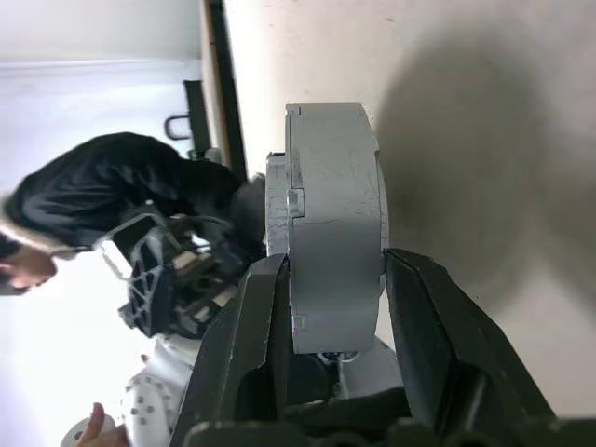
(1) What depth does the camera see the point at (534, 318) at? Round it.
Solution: Along the camera's viewing axis, the point at (534, 318) is 0.11 meters out.
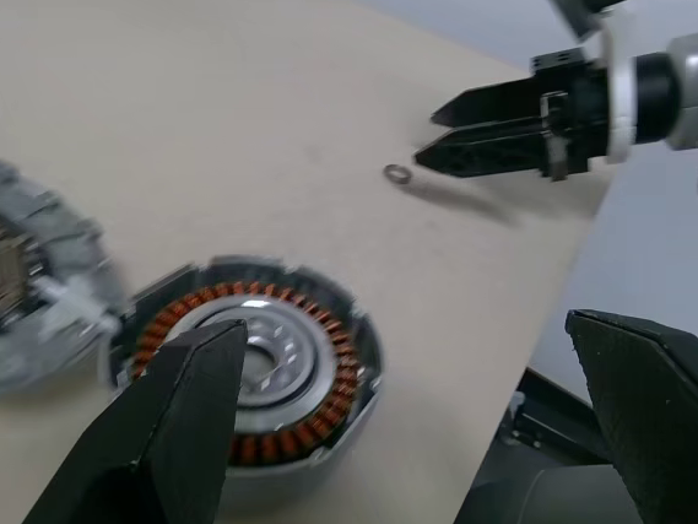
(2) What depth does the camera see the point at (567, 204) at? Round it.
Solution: Along the camera's viewing axis, the point at (567, 204) is 0.34 meters out.
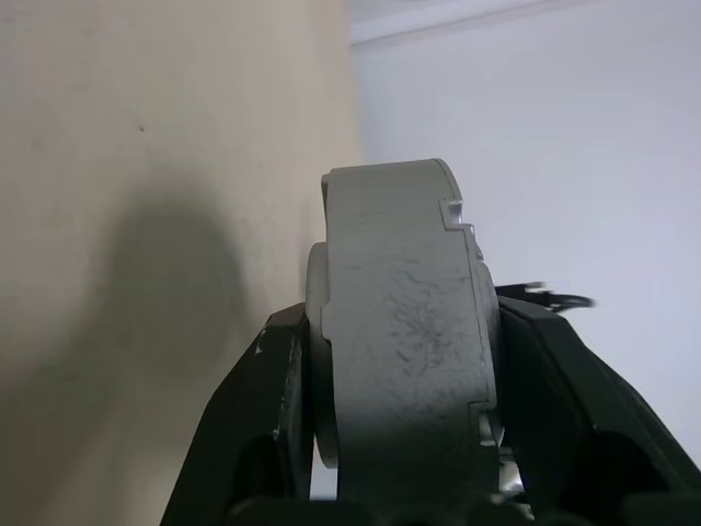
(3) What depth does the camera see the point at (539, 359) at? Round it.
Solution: Along the camera's viewing axis, the point at (539, 359) is 0.07 meters out.
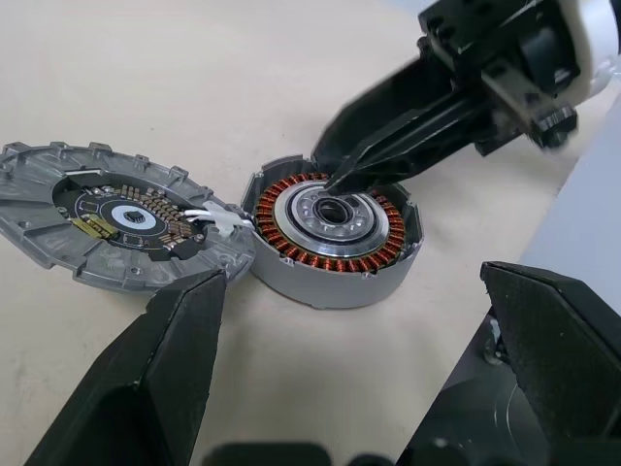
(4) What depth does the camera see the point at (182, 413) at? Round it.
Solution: Along the camera's viewing axis, the point at (182, 413) is 0.07 meters out.
